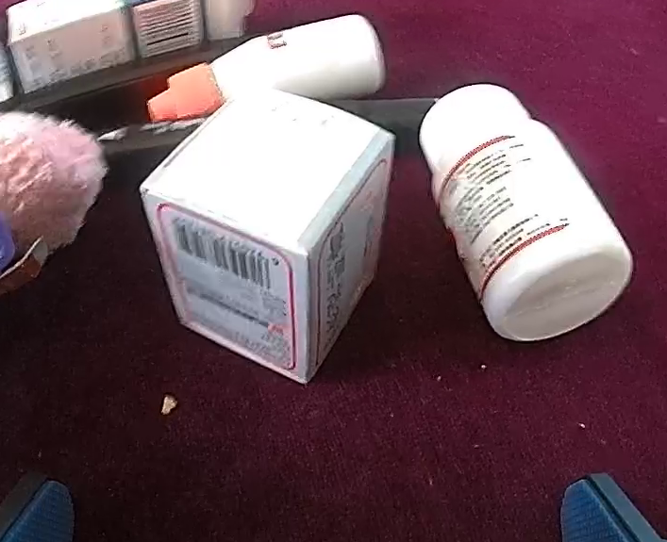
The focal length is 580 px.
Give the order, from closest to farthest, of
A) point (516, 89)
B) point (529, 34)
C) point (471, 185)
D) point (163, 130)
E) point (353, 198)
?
point (353, 198) < point (471, 185) < point (163, 130) < point (516, 89) < point (529, 34)

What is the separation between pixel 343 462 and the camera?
0.115 m

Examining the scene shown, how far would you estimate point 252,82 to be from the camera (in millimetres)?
163

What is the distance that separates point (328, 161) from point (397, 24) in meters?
0.148

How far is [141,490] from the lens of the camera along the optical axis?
109 millimetres

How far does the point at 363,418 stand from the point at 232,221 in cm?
5.3

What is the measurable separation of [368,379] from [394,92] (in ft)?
0.355

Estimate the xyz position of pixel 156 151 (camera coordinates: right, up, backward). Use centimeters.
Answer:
(-5.0, 3.4, -15.6)

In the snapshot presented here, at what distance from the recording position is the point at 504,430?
4.70 inches

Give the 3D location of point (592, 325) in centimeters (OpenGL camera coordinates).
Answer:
(6.6, -1.3, -13.6)

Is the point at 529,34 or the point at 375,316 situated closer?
the point at 375,316

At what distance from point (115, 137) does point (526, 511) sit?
0.473 feet

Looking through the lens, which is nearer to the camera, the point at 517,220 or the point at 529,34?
the point at 517,220

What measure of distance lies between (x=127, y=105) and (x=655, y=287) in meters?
0.170

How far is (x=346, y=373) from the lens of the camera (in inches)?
5.02

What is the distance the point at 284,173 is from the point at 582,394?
8.4 cm

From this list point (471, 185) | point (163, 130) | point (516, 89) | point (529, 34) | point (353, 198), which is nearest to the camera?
point (353, 198)

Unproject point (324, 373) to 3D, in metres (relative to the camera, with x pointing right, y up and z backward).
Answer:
(-0.002, -0.023, -0.127)

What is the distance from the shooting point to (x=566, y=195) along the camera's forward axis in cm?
11.6

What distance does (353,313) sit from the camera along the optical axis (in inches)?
5.38

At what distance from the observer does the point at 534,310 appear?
0.120m

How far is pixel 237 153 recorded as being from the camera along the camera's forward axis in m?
0.104
